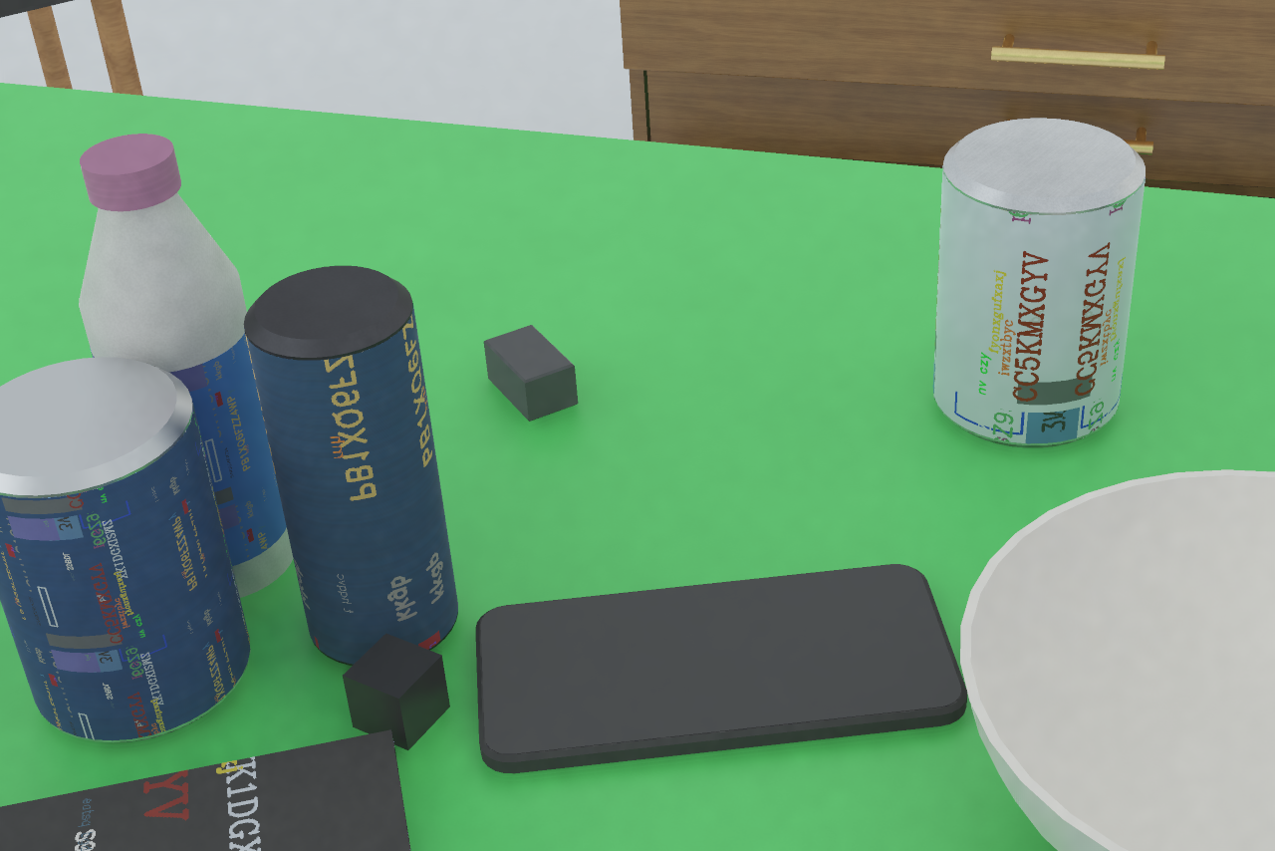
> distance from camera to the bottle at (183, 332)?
589 mm
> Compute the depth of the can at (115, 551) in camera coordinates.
547 mm
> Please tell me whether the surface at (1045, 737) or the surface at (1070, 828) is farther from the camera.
the surface at (1045, 737)
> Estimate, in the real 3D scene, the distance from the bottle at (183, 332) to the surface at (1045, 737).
305 mm
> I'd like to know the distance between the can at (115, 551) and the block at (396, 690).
98 mm
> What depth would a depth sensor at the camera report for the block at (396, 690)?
573 mm
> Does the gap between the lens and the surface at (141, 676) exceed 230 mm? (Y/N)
Y
